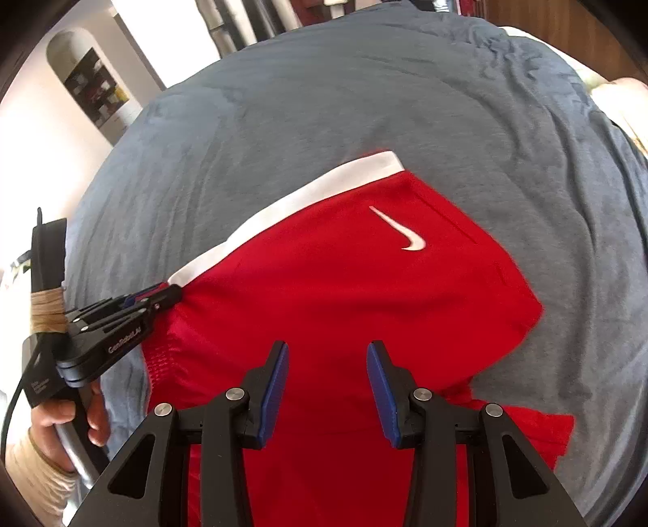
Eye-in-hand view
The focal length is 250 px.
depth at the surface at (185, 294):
19.6 cm
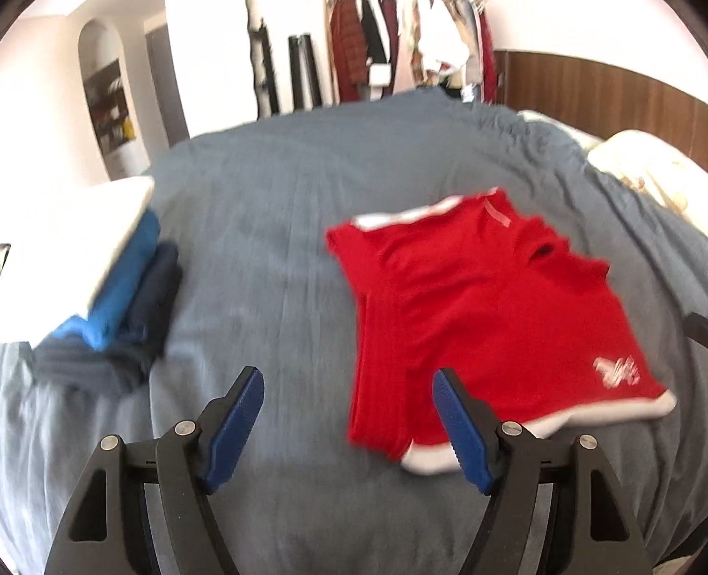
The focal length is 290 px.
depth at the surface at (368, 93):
137.1 cm
